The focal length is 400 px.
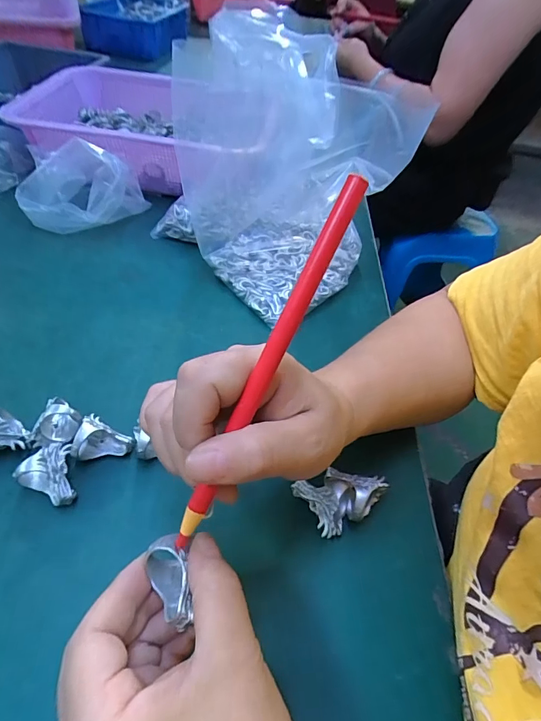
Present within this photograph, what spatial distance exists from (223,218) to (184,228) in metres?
0.04

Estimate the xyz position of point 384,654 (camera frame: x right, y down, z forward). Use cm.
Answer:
(6.2, 16.0, 22.0)

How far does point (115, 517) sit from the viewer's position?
0.26 meters

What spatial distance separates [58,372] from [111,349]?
0.05m

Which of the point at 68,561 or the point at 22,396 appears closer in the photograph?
the point at 68,561

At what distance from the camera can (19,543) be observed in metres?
0.24

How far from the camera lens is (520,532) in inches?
7.49

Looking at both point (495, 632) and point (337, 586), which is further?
point (337, 586)

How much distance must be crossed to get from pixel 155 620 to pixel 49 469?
12.1 cm

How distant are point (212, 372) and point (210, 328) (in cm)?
22.1

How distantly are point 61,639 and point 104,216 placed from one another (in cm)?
39.7

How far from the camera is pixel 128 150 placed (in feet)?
1.51

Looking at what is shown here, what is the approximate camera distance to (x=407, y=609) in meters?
0.24

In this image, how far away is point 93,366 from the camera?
340mm

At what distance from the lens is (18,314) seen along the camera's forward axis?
0.37 m

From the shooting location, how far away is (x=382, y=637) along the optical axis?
0.740 ft

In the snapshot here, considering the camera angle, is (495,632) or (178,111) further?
(178,111)

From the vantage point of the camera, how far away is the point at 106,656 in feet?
0.48

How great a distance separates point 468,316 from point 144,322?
275 millimetres

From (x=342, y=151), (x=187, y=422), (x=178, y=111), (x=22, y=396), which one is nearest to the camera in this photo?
(x=187, y=422)

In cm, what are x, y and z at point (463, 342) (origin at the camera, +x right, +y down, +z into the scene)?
(14.1, -1.3, 29.4)

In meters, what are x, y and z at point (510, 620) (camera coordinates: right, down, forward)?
(0.108, 0.117, 0.181)

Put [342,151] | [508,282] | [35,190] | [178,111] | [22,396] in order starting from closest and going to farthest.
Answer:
[508,282], [22,396], [342,151], [35,190], [178,111]
